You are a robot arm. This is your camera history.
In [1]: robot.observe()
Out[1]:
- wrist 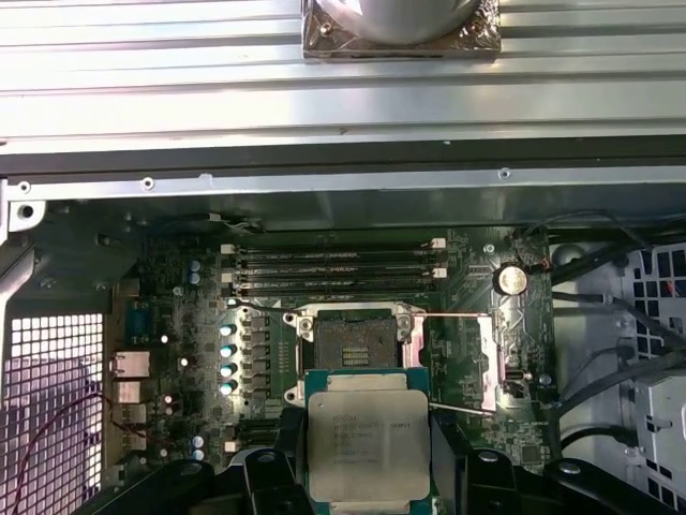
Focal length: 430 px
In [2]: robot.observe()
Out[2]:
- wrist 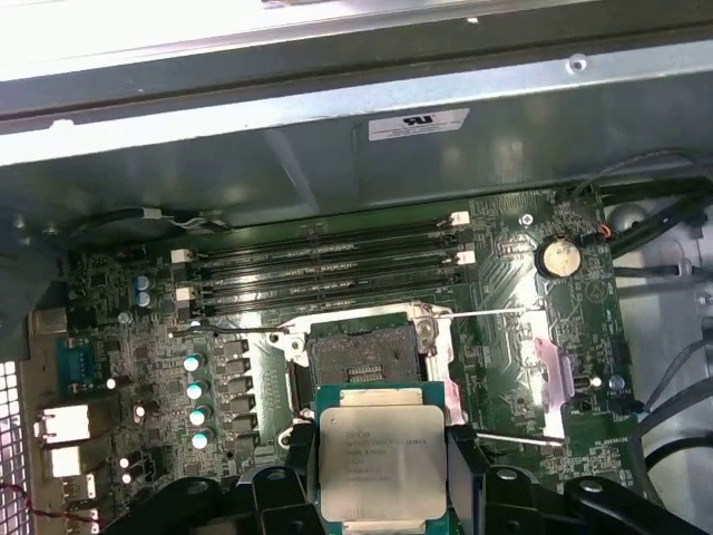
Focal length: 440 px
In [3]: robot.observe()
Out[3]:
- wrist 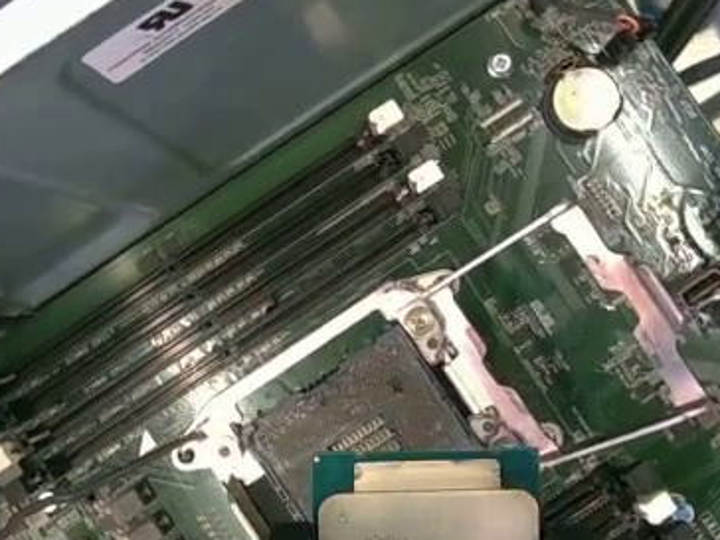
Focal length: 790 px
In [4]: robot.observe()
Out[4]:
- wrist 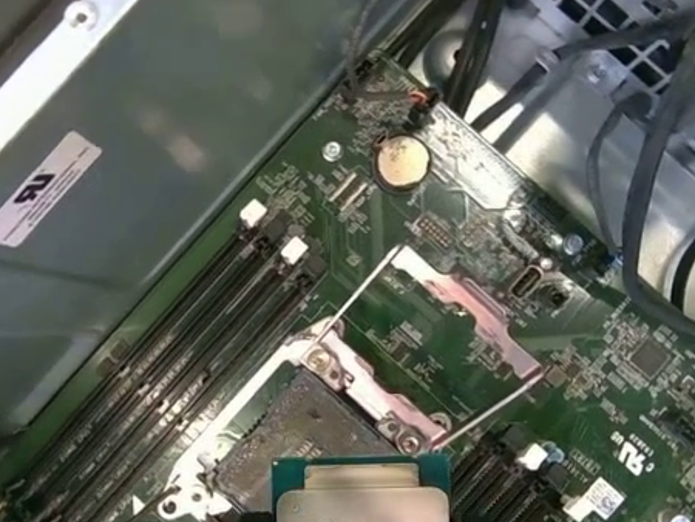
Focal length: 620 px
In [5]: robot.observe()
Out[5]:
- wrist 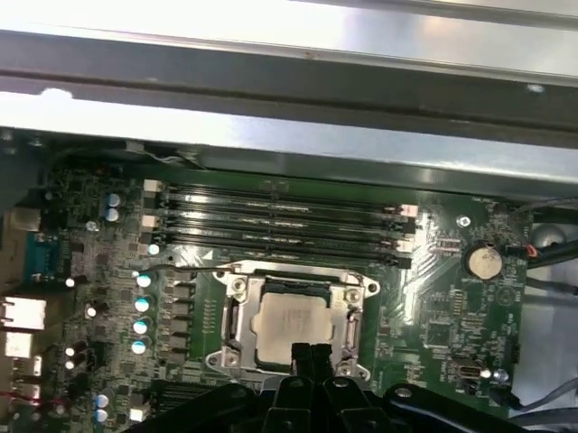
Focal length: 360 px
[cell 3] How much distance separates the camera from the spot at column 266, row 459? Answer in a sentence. The spot at column 266, row 459 has a depth from the camera of 23.7 centimeters.
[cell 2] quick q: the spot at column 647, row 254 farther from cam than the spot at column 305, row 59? Yes
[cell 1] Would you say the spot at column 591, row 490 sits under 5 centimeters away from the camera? No
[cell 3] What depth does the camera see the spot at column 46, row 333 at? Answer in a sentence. The picture puts the spot at column 46, row 333 at a depth of 24.3 centimeters.
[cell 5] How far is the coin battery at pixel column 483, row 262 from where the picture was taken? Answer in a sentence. The z-distance from the camera to the coin battery at pixel column 483, row 262 is 21.6 centimeters.
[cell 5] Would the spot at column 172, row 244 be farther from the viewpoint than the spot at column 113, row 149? Yes
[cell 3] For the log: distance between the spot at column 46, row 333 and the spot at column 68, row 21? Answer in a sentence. The spot at column 46, row 333 and the spot at column 68, row 21 sit about 16.8 centimeters from each other.
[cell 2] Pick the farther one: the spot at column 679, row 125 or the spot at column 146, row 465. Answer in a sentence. Comparing how far the spot at column 679, row 125 and the spot at column 146, row 465 are from the camera, the farther is the spot at column 146, row 465.
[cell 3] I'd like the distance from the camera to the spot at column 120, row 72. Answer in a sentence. The distance between the lens and the spot at column 120, row 72 is 13.8 centimeters.
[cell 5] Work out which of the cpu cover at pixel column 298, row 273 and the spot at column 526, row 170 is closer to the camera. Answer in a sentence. In the depth comparison of the cpu cover at pixel column 298, row 273 and the spot at column 526, row 170, the closer one is the spot at column 526, row 170.
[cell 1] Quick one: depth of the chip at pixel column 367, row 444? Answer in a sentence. The chip at pixel column 367, row 444 has a depth from the camera of 15.0 centimeters.
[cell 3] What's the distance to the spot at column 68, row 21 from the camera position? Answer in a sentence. The estimated depth of the spot at column 68, row 21 from the camera is 9.4 centimeters.
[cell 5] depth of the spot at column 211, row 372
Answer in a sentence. The distance from the camera to the spot at column 211, row 372 is 22.4 centimeters.
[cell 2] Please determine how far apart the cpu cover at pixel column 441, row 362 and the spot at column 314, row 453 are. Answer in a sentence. Taking depth into account, the cpu cover at pixel column 441, row 362 and the spot at column 314, row 453 are 10.8 centimeters apart.
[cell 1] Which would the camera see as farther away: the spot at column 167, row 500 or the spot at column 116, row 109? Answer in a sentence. Given the spot at column 167, row 500 and the spot at column 116, row 109, the farther one from the lens is the spot at column 116, row 109.
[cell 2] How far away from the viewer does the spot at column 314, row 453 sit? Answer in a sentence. The spot at column 314, row 453 lies at roughly 14.2 centimeters from the camera.
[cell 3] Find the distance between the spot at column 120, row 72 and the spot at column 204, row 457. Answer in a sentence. Going straight from the spot at column 120, row 72 to the spot at column 204, row 457 covers 13.7 centimeters.
